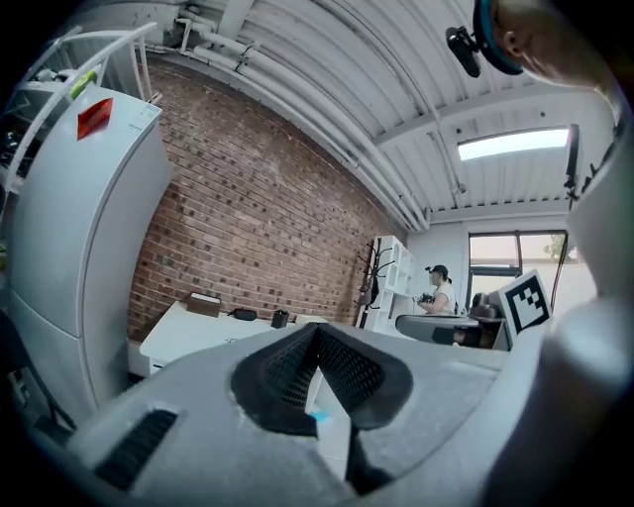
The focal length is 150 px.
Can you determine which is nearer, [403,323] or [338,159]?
[403,323]

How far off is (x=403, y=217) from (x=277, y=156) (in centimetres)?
224.4

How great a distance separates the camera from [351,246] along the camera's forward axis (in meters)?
1.741

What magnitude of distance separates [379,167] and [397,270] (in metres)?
1.355

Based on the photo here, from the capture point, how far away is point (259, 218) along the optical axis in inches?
43.08

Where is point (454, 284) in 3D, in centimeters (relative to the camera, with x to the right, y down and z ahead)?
(225.9, 56.4, 191.8)

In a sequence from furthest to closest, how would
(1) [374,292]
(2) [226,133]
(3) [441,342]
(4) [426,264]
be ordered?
(4) [426,264], (1) [374,292], (2) [226,133], (3) [441,342]

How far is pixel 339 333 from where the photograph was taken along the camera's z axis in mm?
89

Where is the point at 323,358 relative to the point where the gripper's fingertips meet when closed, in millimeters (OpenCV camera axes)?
(-3, 25, -16)

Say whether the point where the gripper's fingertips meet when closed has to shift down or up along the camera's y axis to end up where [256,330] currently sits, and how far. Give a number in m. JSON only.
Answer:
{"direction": "down", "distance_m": 0.459}

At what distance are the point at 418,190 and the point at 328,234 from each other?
6.345 ft

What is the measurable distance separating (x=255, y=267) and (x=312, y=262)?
0.534 meters

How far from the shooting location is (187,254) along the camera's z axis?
795mm

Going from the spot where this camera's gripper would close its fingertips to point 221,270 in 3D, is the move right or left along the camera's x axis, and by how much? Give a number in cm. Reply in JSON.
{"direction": "left", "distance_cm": 66.5}

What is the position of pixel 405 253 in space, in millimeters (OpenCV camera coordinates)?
(1343, 53, 2066)

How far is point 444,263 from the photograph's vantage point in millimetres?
2149

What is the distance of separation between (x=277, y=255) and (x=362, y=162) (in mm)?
1378

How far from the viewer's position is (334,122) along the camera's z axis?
126.2 centimetres

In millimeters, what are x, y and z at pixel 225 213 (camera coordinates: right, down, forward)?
(-641, -261, 943)

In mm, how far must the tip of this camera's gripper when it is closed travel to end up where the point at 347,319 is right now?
1816

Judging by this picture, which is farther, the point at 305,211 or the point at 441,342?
the point at 305,211

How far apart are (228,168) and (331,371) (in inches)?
50.31

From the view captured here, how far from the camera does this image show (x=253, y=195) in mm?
1061

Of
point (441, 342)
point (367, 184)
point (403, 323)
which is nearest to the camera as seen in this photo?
point (441, 342)

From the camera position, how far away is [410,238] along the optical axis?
9.098 ft

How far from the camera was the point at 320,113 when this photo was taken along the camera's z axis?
1.185 m

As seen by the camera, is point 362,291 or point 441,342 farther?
point 362,291
